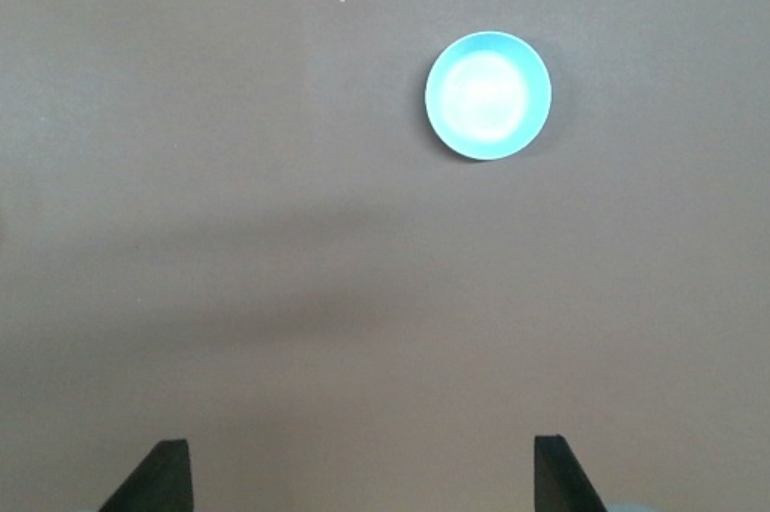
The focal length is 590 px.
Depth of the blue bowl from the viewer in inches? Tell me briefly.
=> About 23 in from the camera.
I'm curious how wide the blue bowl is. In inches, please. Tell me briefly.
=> 5 in or so.
